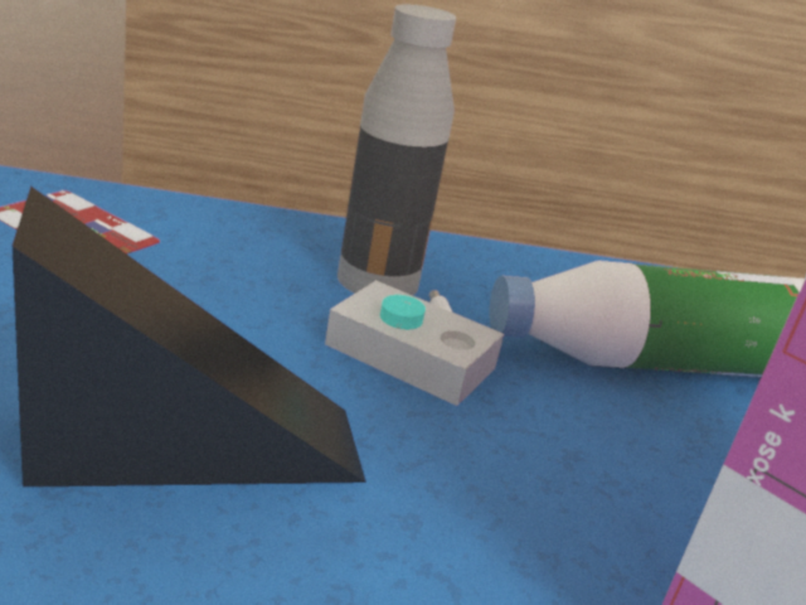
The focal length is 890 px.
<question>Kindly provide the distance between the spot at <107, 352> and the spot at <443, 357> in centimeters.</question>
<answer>16</answer>
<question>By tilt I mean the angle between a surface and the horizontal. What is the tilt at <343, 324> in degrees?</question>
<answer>90</answer>
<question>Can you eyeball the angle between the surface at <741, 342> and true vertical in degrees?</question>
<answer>9</answer>
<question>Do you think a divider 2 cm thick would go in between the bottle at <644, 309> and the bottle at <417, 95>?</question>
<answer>Yes.</answer>
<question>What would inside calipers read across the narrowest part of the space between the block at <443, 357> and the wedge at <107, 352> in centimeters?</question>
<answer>4</answer>
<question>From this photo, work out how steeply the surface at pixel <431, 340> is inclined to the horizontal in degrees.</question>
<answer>0</answer>
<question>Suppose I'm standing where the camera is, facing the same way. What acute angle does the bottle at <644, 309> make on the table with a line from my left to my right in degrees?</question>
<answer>9</answer>
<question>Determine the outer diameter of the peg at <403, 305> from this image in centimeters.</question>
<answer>2</answer>
